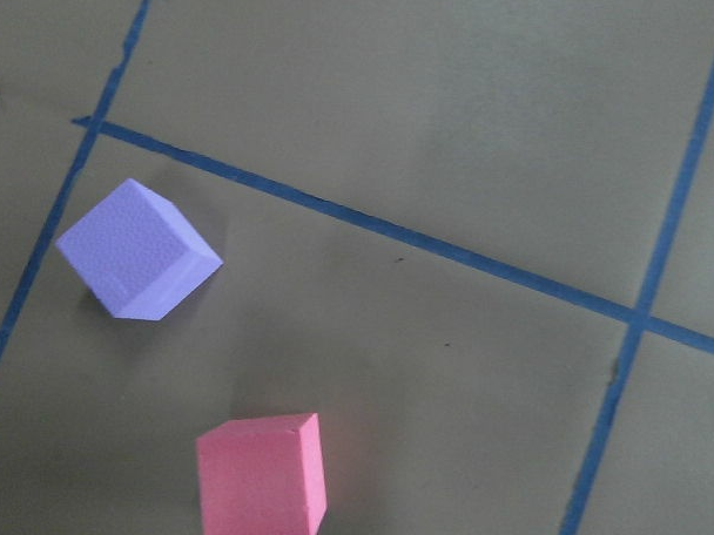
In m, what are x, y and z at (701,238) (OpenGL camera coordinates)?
(0.225, 0.019, -0.353)

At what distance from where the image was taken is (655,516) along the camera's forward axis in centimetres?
33.6

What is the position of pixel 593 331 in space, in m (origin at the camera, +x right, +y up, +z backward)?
(0.154, -0.042, -0.352)

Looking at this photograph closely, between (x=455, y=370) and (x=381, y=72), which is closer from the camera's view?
(x=455, y=370)

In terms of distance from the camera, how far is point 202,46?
39.7 centimetres

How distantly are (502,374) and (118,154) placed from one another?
1.015 ft

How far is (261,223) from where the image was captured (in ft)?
1.240

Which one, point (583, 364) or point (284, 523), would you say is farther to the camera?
point (583, 364)

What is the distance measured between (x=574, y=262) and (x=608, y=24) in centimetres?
16.9

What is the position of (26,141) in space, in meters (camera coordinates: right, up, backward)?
(-0.243, 0.093, -0.400)

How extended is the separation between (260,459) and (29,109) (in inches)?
12.17

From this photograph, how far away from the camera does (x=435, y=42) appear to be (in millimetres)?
383

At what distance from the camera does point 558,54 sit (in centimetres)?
37.5

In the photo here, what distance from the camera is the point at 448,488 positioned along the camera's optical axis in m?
0.348

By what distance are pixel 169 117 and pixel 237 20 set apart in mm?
87

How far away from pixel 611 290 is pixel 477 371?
102 mm

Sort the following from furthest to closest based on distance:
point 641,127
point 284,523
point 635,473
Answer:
point 641,127
point 635,473
point 284,523

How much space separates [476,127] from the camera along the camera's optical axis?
374 millimetres

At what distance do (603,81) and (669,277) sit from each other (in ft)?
0.458

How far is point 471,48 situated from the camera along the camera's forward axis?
38.0 cm

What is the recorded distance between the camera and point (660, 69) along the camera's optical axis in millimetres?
368

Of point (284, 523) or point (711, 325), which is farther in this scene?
point (711, 325)

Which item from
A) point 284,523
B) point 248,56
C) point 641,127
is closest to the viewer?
point 284,523
